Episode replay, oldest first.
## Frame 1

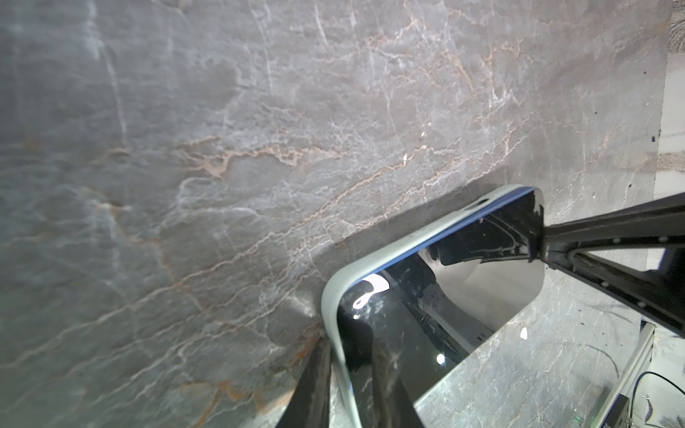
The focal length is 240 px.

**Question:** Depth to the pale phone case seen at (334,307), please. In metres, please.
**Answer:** 0.088 m

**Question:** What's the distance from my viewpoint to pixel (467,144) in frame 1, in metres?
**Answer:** 0.134 m

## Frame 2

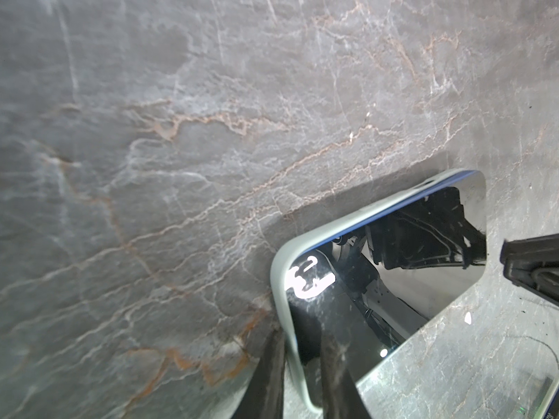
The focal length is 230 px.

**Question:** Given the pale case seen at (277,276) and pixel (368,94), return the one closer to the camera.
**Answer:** the pale case seen at (277,276)

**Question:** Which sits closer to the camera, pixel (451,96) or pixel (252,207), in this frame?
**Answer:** pixel (252,207)

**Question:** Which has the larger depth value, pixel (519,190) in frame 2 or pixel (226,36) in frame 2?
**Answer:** pixel (519,190) in frame 2

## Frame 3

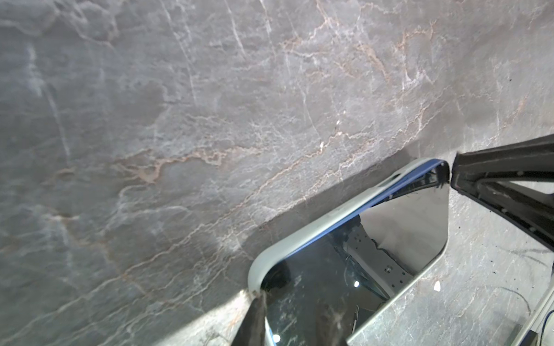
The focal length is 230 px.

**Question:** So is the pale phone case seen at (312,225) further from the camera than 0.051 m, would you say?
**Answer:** yes

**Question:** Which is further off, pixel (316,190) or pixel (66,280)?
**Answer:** pixel (316,190)

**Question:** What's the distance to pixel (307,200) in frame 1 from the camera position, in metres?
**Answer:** 0.089 m

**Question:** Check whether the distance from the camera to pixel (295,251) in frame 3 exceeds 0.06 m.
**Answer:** yes

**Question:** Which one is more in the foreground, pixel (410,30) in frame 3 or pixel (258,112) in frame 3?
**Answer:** pixel (258,112) in frame 3

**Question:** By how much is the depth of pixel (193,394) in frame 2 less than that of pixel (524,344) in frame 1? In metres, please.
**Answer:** 0.108 m

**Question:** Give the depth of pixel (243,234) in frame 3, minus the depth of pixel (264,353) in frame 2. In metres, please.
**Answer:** 0.025 m

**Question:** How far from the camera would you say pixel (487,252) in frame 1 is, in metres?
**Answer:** 0.129 m

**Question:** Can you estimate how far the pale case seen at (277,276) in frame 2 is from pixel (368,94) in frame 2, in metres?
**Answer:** 0.092 m

